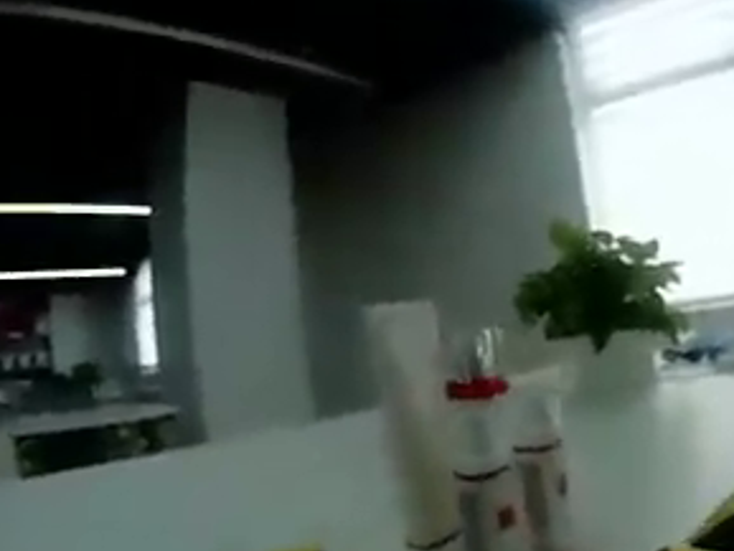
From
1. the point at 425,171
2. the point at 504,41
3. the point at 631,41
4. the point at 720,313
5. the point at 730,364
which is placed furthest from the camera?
the point at 425,171

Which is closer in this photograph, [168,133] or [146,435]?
[146,435]

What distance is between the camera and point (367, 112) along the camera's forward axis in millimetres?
3668

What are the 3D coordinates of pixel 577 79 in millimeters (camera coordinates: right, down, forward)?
(1085, -1075, 2611)

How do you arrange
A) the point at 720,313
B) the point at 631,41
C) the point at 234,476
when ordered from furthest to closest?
the point at 631,41, the point at 720,313, the point at 234,476

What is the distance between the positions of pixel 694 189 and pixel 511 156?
100.0cm

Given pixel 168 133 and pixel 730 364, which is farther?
pixel 168 133

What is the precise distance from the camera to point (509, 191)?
280.8 cm

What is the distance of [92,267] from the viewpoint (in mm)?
4757

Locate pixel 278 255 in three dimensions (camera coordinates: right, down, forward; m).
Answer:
(-0.516, -0.118, 3.094)

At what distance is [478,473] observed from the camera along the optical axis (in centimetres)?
28.3

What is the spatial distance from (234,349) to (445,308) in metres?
1.214

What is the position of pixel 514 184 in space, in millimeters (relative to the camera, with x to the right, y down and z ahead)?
(773, -495, 2781)

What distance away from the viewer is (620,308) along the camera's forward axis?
0.967 metres

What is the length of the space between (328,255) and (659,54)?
2.534 metres

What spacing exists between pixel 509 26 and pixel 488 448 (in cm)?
307.8

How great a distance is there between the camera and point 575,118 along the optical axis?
2535 mm

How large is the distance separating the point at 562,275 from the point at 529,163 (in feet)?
5.930

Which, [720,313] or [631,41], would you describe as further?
[631,41]

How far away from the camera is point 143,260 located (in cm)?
496.2

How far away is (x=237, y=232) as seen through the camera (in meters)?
2.956

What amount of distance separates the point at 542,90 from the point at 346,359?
7.098 ft

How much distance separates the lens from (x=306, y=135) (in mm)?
4171
